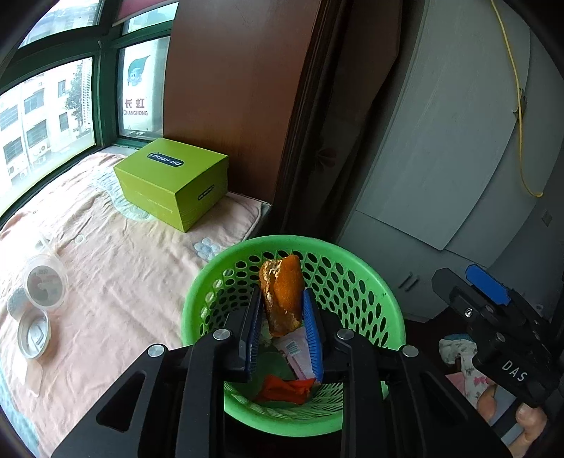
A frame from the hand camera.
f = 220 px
In terms of distance to the camera, between pixel x=291, y=83 and pixel x=433, y=105 the larger belongs to pixel x=433, y=105.
Measured from the camera, pixel x=270, y=363 is 36.9 centimeters away.
The estimated distance from pixel x=277, y=117 to pixel x=176, y=188 is 20.8 centimeters.
The camera's distance to pixel x=442, y=302 is greater than its distance to pixel x=280, y=162 by 41.6 centimeters.
In camera coordinates, pixel x=176, y=188 has a depth of 29.7 centimeters.
